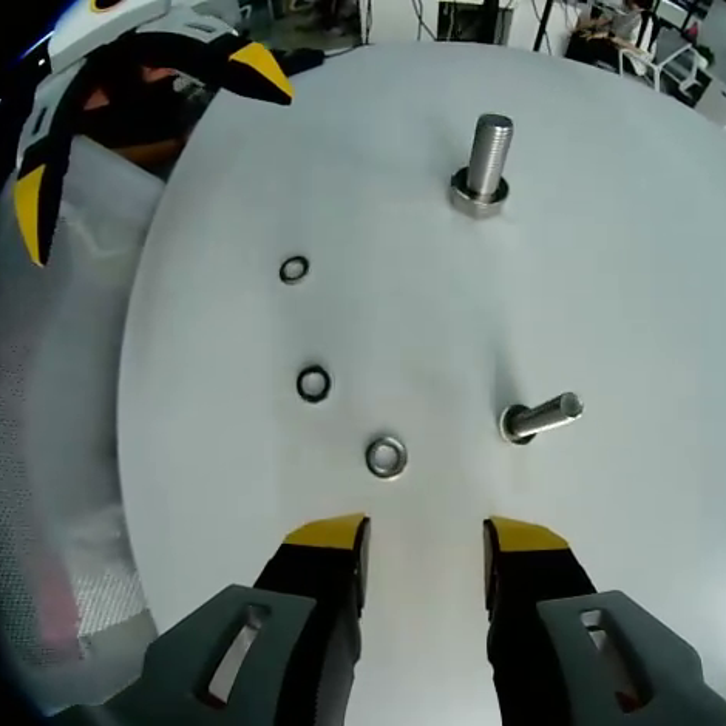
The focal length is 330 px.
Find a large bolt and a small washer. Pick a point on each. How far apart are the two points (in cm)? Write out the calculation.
Large bolt: pixel (478, 192), depth ≈ 16.3 cm
Small washer: pixel (385, 454), depth ≈ 14.6 cm
Gap across the image ≈ 14.9 cm
Depth gap = 16.3 − 14.6 = 1.7 cm
Distance = √(gap across the image² + depth gap²) = √(14.9² + 1.7²) = 15.0 cm
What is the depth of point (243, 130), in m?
0.22
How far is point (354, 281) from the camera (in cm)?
16.9
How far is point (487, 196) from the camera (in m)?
0.17
